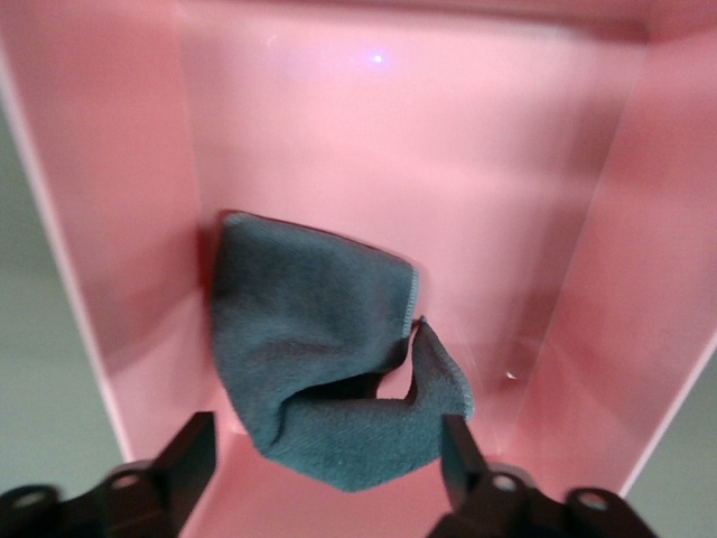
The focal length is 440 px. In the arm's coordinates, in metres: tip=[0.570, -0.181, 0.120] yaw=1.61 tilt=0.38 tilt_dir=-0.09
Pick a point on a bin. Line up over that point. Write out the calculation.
Bin: at (519, 146)
Going straight down, the gripper lands at: (348, 300)
Offset right in the picture ~ 0.089 m
Offset up in the picture ~ 0.080 m
Picture right, in the arm's axes = (cos(yaw), sin(yaw)) = (cos(1.61), sin(1.61)) = (-0.039, 0.999)
Picture up, in the arm's axes = (-sin(yaw), cos(yaw)) = (-0.999, -0.039)
Move = offset right * picture right + offset up * picture up = 0.089 * (-0.039, 0.999) + 0.080 * (-0.999, -0.039) = (-0.083, 0.086) m
Goal = tip + move = (0.570, -0.181) + (-0.083, 0.086) = (0.487, -0.095) m
Length of the move = sqrt((-0.083)**2 + 0.086**2) = 0.120 m
Lined up to begin with (within 0.02 m)? 0.120 >= 0.02, so no
